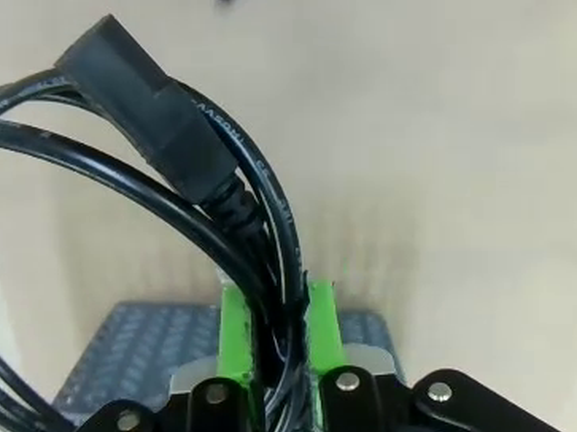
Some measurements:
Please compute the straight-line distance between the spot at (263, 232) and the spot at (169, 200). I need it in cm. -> 2.6 centimeters.
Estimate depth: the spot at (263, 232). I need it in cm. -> 14.3 centimeters.
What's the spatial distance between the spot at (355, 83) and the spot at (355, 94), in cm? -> 0.7 centimeters.
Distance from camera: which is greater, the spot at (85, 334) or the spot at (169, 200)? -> The spot at (85, 334).
